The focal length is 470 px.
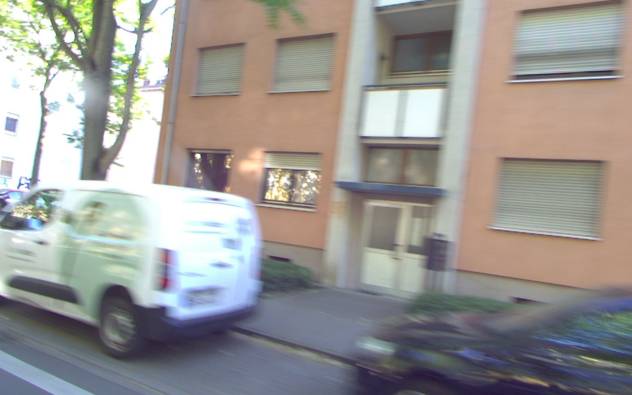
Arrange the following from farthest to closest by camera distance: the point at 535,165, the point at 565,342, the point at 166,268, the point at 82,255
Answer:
1. the point at 535,165
2. the point at 82,255
3. the point at 166,268
4. the point at 565,342

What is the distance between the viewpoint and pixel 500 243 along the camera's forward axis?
9.50 m

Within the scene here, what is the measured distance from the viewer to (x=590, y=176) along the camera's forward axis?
9075mm

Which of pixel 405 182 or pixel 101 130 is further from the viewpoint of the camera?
pixel 101 130

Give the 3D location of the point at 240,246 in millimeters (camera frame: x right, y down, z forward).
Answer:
(-912, 565, 5476)

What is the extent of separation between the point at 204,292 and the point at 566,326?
3389 millimetres

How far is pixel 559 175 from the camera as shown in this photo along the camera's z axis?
30.6ft

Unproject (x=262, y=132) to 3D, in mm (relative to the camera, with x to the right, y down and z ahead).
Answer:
(-1455, -1648, 12530)

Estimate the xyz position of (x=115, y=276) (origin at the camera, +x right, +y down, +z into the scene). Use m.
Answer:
(-2.07, 0.78, 4.67)

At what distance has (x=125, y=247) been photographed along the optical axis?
4.70 m

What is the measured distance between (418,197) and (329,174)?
226cm

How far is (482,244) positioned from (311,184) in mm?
4498

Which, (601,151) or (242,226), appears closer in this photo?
(242,226)

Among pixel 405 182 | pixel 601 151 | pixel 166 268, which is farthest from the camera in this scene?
pixel 405 182

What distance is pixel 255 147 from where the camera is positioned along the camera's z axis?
12587 millimetres

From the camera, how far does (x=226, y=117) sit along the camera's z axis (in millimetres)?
13186

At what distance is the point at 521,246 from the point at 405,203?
8.54 ft

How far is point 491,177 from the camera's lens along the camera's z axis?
31.8 ft

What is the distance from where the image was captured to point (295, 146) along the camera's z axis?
472 inches

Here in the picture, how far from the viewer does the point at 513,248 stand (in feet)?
30.8

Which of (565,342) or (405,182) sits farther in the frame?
(405,182)

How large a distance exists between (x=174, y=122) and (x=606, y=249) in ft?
37.5

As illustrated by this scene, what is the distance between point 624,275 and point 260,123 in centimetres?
870
